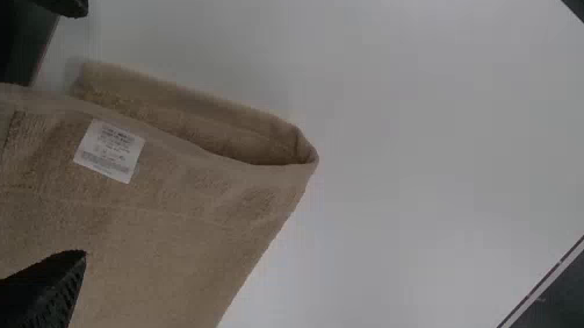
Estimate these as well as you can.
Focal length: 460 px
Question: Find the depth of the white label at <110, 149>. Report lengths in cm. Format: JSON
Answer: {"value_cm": 24.2}

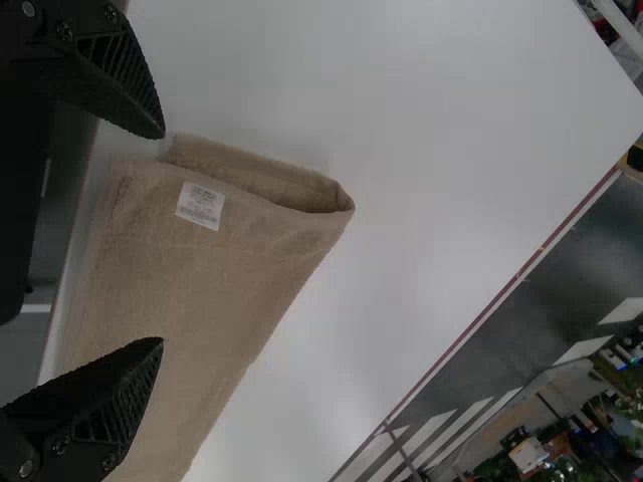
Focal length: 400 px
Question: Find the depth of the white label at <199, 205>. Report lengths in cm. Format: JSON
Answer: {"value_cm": 26.0}

